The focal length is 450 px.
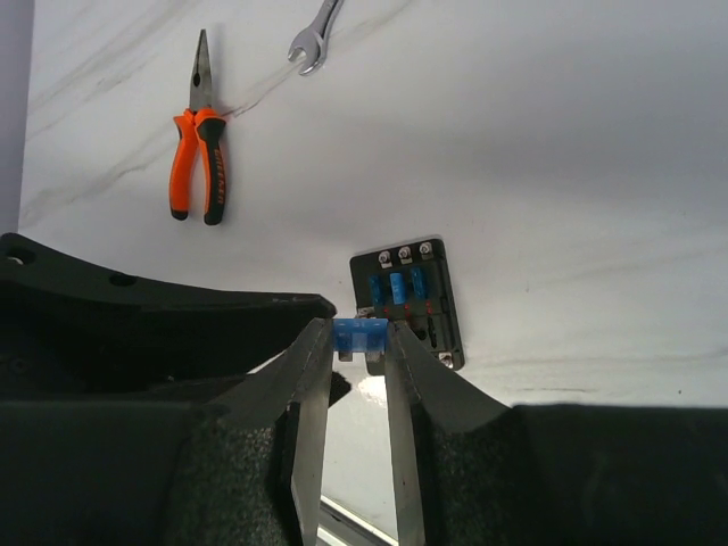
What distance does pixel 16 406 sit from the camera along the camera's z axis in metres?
0.03

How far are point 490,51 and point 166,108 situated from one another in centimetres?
30.8

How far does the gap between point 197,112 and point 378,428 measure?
295mm

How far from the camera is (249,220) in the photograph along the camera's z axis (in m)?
0.37

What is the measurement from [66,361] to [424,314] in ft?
0.62

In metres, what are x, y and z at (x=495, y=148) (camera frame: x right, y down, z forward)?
(0.077, -0.076, 0.267)

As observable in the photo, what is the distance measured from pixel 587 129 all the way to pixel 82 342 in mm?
256

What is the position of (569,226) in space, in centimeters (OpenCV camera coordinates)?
(11.3, -2.7, 24.8)

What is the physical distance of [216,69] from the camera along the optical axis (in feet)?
1.26

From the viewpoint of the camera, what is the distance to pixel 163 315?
0.15 meters

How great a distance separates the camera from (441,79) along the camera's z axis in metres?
0.28

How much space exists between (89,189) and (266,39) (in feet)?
0.95

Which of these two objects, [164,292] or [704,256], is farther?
[704,256]

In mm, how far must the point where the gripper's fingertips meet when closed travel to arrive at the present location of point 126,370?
80

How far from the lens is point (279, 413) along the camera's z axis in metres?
0.07

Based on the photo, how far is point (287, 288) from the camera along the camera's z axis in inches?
13.96

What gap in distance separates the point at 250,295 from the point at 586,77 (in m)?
0.21

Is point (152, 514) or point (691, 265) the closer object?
point (152, 514)

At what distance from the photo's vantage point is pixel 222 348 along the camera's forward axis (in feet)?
0.56

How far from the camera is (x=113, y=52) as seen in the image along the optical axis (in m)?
0.46

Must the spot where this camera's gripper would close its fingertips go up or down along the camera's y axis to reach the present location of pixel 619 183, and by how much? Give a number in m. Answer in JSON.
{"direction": "up", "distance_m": 0.067}

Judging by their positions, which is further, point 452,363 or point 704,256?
point 452,363

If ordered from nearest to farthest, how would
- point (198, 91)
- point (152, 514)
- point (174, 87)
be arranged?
1. point (152, 514)
2. point (198, 91)
3. point (174, 87)

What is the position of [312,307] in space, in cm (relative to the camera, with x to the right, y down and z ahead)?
(-2.2, 1.2, 17.6)

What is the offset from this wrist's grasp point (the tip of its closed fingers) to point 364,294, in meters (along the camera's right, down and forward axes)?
(0.004, -0.005, 0.162)

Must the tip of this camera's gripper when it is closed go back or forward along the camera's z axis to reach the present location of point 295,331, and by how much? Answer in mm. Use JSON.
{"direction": "forward", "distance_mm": 30}

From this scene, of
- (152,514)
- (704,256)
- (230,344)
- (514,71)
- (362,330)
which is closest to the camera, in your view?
(152,514)
